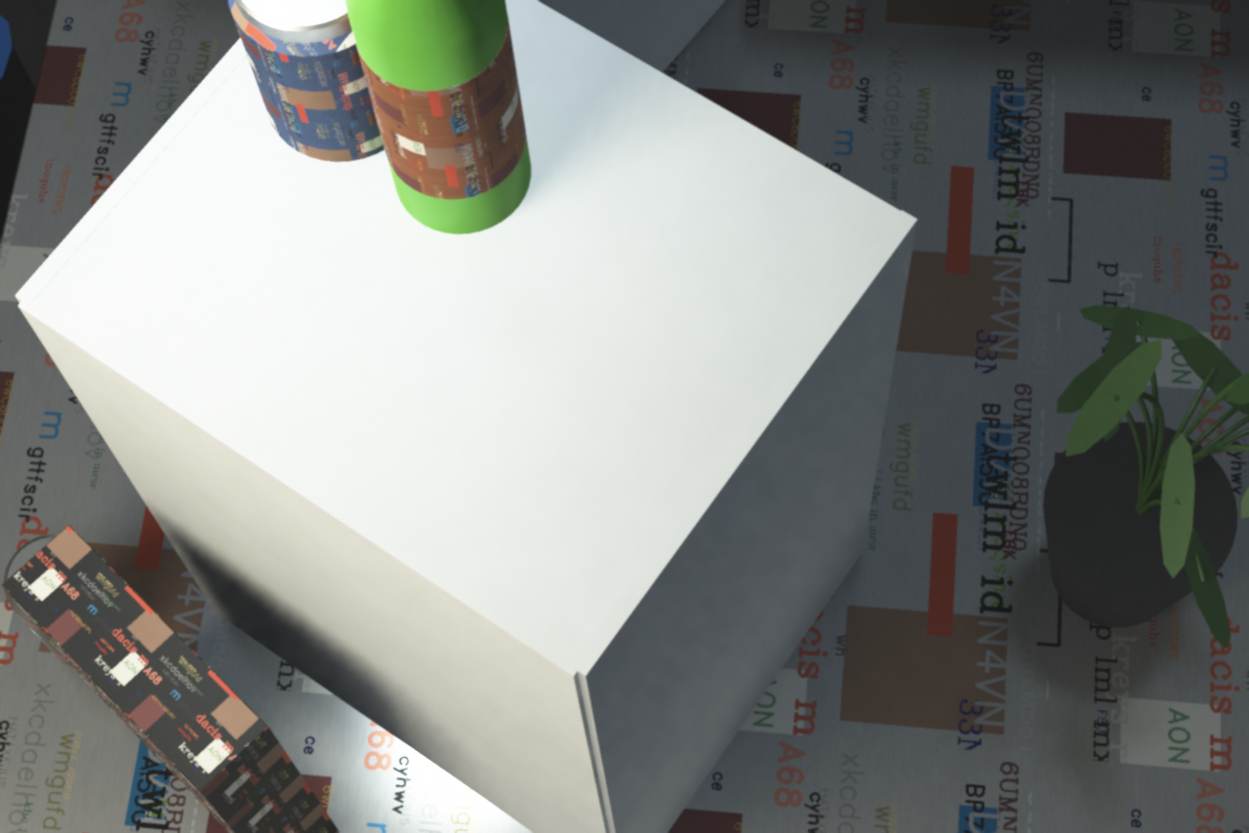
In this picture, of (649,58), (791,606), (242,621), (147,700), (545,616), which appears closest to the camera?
(545,616)

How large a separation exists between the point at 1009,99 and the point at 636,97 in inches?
26.67

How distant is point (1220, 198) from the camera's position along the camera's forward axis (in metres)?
1.843

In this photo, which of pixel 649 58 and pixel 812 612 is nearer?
pixel 812 612

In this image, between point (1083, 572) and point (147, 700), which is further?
point (1083, 572)

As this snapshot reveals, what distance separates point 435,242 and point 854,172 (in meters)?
0.681

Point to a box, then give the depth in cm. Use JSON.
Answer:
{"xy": [165, 692], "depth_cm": 142.2}

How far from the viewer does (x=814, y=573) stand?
159.6cm

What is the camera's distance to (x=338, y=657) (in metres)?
1.560

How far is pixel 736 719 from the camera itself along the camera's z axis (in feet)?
5.412

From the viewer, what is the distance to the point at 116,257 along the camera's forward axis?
4.139 feet

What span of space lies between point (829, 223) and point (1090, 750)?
1.932 ft

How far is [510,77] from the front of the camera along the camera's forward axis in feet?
3.812

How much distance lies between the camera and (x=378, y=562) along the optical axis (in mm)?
1222

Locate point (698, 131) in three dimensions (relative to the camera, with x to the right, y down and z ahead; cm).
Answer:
(4.1, -15.8, 127.8)

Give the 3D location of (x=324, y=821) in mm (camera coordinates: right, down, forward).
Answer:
(-211, 286, 1625)

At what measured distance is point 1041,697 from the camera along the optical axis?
1.688m

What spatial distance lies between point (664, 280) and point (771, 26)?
0.732 m
